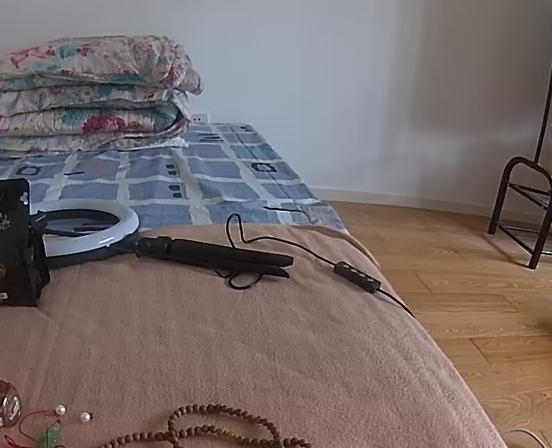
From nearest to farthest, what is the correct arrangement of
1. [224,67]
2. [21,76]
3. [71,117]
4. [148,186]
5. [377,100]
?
[148,186] < [21,76] < [71,117] < [224,67] < [377,100]

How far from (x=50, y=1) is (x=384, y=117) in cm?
136.4

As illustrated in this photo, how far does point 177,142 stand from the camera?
132.4cm

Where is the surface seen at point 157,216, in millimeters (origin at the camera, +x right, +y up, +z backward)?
(-205, 16, -801)

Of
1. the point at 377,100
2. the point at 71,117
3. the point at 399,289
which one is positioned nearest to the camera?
the point at 71,117

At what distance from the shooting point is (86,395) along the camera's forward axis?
368 mm

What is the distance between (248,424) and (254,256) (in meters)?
0.279

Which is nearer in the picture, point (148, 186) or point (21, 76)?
point (148, 186)

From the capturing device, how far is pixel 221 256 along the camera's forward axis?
2.014 ft

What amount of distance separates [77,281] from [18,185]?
0.153m

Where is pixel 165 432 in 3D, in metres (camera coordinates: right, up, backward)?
(-0.087, -0.168, -0.343)

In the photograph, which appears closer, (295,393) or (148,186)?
(295,393)

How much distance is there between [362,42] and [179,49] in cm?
82.9

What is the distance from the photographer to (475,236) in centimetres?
187.2

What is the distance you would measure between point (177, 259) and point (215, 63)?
1.248 meters

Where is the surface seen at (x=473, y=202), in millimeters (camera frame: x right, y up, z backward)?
(968, 145, -2155)

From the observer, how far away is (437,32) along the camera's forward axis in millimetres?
1803

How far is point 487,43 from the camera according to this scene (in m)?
1.858

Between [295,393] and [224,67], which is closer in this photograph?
[295,393]

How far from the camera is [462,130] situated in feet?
6.561

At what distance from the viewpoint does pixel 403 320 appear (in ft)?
1.864

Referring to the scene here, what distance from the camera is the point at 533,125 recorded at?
205.1 centimetres

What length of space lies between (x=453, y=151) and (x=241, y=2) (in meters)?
1.111
